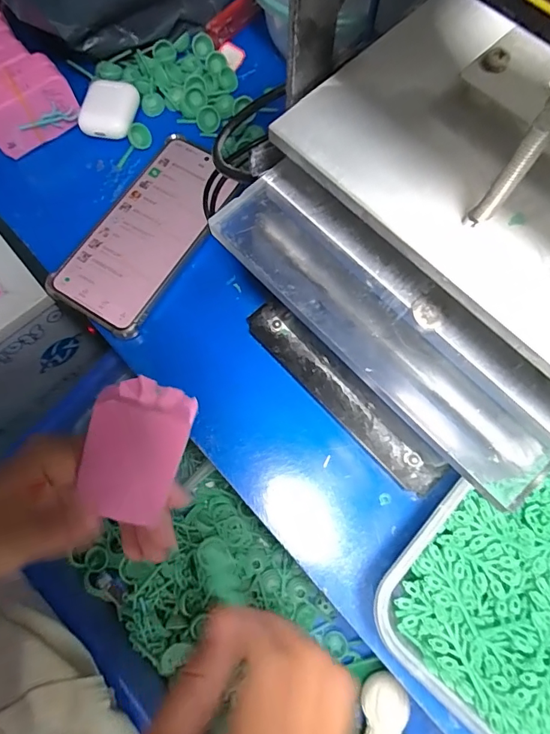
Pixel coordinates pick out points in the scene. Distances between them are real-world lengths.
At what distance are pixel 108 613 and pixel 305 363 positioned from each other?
271 millimetres

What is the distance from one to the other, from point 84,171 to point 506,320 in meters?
0.349

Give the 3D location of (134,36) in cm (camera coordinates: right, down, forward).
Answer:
(-11.9, -27.7, 35.7)

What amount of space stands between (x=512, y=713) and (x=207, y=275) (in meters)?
0.300

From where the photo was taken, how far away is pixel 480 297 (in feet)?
0.413

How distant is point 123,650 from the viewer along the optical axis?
35.6 cm

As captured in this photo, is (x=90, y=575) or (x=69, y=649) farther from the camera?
(x=90, y=575)

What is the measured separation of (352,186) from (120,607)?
378mm

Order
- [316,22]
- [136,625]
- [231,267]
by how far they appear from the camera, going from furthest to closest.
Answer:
1. [136,625]
2. [231,267]
3. [316,22]

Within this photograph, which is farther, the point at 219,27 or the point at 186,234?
the point at 219,27

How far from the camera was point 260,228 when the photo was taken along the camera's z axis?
200mm

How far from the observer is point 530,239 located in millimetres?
129

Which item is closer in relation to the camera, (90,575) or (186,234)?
(186,234)

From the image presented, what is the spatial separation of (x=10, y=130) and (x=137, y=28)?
142mm

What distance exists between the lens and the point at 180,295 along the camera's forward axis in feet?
1.061

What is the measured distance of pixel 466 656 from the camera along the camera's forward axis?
0.735 feet

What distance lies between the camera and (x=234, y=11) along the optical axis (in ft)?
1.250

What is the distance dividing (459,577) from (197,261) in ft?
0.843

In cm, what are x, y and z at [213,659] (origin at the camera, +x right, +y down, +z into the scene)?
(-2.7, 12.1, 18.9)

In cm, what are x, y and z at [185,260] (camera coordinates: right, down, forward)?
(-6.7, -7.9, 32.2)

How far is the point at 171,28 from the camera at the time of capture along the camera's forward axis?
0.374 m

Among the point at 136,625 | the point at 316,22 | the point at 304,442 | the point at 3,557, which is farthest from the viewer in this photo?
the point at 136,625

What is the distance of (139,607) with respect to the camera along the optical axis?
1.218 ft
